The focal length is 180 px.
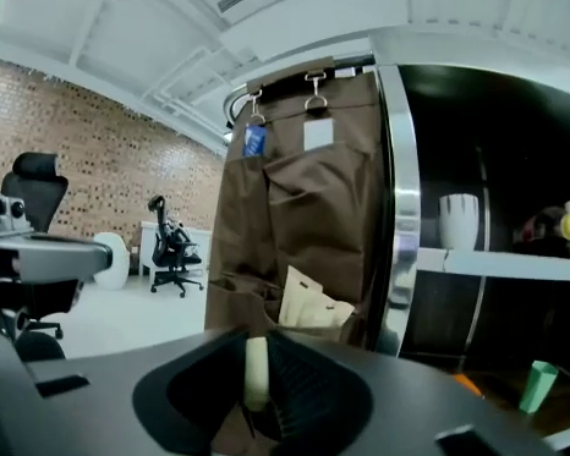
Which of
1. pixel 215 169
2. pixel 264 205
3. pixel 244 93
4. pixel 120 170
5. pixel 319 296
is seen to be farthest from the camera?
pixel 215 169

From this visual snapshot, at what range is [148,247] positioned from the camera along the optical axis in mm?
2089

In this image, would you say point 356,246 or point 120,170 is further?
point 120,170

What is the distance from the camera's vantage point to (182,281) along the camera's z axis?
1989 millimetres

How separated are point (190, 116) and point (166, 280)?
2.43m

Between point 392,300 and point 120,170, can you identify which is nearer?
point 392,300

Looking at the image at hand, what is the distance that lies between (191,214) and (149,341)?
7.586 feet

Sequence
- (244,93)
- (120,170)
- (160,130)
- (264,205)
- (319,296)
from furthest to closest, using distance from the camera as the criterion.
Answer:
(160,130)
(120,170)
(244,93)
(264,205)
(319,296)

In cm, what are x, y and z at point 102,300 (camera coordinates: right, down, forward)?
(-168.4, 67.7, 117.0)

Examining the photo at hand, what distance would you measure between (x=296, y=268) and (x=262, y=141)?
6.19 inches

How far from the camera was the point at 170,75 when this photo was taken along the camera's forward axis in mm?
1556

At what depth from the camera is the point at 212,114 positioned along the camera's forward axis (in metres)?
2.55

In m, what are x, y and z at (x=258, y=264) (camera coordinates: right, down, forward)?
(-0.038, 0.054, 0.265)

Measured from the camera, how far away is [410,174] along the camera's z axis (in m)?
0.17

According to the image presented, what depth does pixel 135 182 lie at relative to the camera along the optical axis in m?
1.99

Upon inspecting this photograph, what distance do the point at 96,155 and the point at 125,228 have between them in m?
1.00

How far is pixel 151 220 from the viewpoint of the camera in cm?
224.1

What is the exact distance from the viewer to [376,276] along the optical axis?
0.20 m

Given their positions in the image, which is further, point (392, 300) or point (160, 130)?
point (160, 130)

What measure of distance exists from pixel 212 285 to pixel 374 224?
0.802 feet

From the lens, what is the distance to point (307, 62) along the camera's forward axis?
0.24m

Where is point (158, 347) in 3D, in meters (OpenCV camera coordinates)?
(-0.050, 0.049, 0.057)
